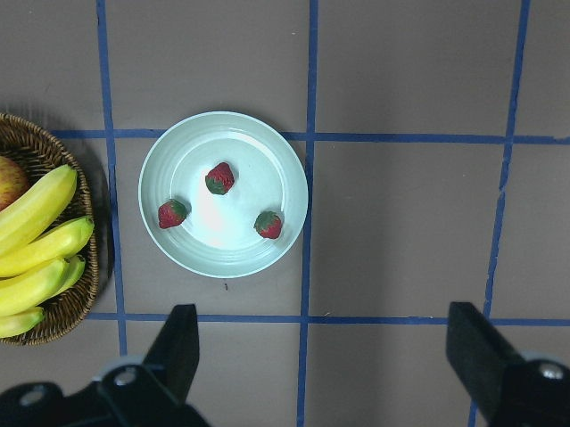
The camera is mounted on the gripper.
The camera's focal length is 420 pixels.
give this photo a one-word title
fruit

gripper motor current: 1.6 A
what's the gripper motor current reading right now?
1.6 A

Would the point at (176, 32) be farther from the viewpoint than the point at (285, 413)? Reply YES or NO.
NO

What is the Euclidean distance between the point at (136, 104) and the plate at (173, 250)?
7.0 inches

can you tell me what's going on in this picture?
a robot gripper hovers over a gray surface with blue grid lines, where a pale plate holds three strawberries next to a wicker basket of bananas and another fruit.

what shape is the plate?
round, like a circle

